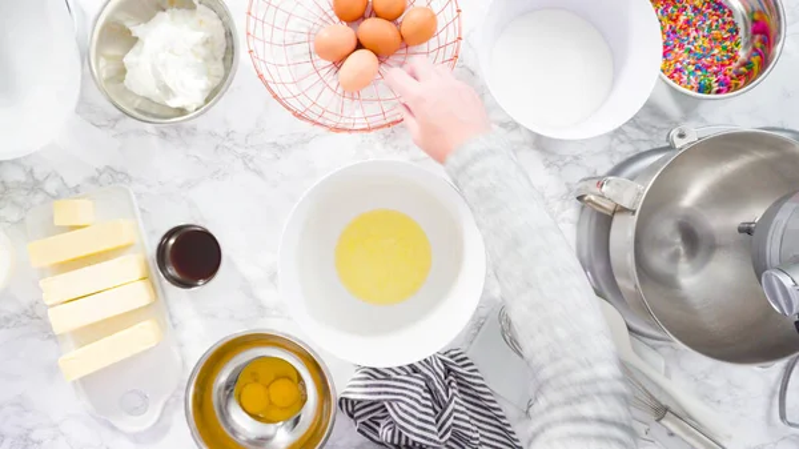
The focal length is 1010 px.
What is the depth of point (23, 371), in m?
1.15
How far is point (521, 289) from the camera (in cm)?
93.5
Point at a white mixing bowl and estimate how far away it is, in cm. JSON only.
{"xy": [356, 315], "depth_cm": 114.6}
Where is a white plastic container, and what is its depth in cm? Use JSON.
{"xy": [135, 373], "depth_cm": 114.4}
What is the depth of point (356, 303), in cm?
114.8
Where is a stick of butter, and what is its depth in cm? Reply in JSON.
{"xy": [81, 243], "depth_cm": 109.1}
